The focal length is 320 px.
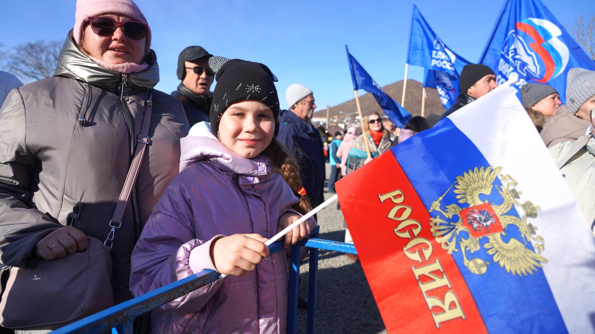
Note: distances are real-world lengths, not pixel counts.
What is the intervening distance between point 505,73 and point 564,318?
564 cm

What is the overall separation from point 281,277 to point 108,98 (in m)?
1.18

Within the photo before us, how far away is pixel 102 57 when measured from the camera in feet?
5.25

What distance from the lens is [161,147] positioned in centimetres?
162

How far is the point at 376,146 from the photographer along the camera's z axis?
6.23m

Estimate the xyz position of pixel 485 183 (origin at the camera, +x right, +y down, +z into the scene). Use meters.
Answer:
(0.66, 0.06, 1.14)

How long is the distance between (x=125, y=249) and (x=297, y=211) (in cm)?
83

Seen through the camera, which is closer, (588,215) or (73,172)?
(73,172)

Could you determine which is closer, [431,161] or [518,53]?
[431,161]

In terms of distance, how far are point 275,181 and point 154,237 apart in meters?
0.61

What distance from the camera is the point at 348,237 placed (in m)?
5.29

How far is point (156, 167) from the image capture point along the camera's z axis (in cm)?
159

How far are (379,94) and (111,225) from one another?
5.17 m

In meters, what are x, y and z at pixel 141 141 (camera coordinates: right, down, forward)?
(-0.75, -0.12, 1.55)

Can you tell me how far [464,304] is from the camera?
1013 millimetres

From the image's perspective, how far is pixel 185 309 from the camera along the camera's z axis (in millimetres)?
1099

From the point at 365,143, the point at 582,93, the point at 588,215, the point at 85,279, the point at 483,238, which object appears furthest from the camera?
the point at 365,143

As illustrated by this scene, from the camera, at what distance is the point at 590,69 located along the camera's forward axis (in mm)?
4754

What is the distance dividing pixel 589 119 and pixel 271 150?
2.50 metres

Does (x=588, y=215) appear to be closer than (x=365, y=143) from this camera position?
Yes

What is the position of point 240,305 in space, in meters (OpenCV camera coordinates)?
(-0.23, 0.55, 1.28)

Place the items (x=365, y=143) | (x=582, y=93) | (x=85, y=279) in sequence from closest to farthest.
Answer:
(x=85, y=279) < (x=582, y=93) < (x=365, y=143)

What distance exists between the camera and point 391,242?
1095mm
